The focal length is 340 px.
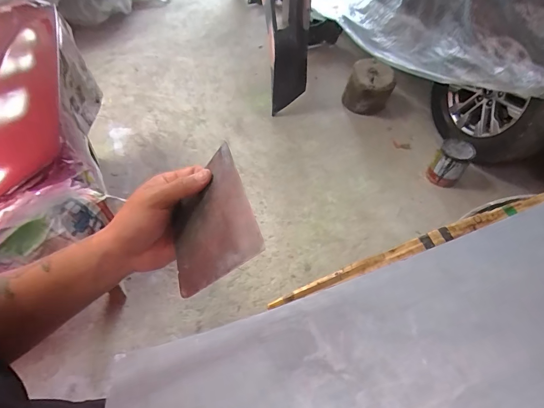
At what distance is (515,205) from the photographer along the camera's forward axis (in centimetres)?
58.4

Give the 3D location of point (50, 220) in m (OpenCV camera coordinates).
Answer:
(-0.448, 0.034, 0.679)

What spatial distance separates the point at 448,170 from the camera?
5.587 ft

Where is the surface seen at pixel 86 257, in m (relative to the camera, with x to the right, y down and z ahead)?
(-0.175, 0.051, 0.318)

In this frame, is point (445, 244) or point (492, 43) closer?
point (445, 244)

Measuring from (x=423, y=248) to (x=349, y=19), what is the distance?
100.48 inches

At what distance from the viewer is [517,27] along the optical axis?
4.839ft

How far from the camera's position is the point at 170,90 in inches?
86.21

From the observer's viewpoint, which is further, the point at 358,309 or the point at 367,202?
the point at 367,202

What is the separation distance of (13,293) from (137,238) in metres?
0.123

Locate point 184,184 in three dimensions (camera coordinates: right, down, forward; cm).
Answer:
(-8.4, -1.8, 32.2)

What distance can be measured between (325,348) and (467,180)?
1.708 meters

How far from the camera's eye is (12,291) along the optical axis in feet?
1.022

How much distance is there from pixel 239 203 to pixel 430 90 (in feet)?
6.786

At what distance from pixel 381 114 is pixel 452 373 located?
7.330ft

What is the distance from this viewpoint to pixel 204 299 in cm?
130.7

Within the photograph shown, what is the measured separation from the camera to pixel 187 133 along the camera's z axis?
2049 millimetres

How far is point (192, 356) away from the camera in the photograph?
0.430m

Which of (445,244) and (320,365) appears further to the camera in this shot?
(445,244)

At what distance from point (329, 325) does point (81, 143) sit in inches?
36.71

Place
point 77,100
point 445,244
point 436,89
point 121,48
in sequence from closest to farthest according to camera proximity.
point 445,244 < point 77,100 < point 436,89 < point 121,48

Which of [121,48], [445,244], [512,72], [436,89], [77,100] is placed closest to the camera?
[445,244]

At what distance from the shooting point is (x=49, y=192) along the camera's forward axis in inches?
28.48
